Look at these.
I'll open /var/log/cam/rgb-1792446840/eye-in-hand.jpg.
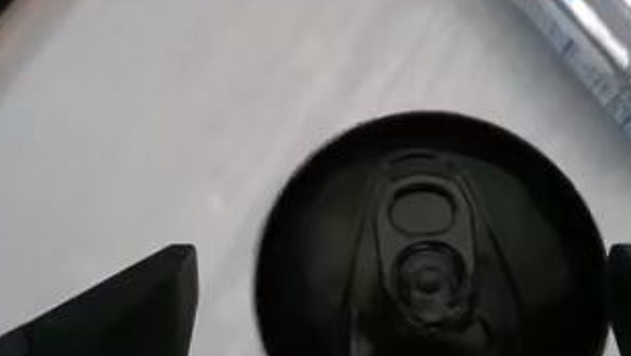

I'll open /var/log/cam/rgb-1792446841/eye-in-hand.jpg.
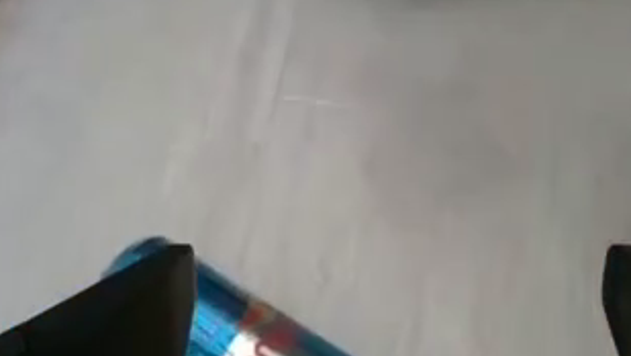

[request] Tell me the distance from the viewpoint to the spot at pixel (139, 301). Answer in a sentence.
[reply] The distance from the camera to the spot at pixel (139, 301) is 85mm.
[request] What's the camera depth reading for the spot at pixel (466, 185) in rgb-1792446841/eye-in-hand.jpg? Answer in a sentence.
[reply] The depth of the spot at pixel (466, 185) in rgb-1792446841/eye-in-hand.jpg is 366mm.
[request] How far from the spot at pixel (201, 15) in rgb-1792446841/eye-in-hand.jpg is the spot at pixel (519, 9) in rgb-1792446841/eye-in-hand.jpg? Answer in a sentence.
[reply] In the real scene, the spot at pixel (519, 9) in rgb-1792446841/eye-in-hand.jpg and the spot at pixel (201, 15) in rgb-1792446841/eye-in-hand.jpg are separated by 204mm, point to point.
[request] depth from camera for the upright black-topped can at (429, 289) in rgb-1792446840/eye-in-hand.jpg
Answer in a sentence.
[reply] The upright black-topped can at (429, 289) in rgb-1792446840/eye-in-hand.jpg is at a depth of 100mm.
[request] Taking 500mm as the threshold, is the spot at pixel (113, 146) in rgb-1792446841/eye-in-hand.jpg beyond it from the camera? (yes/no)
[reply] no
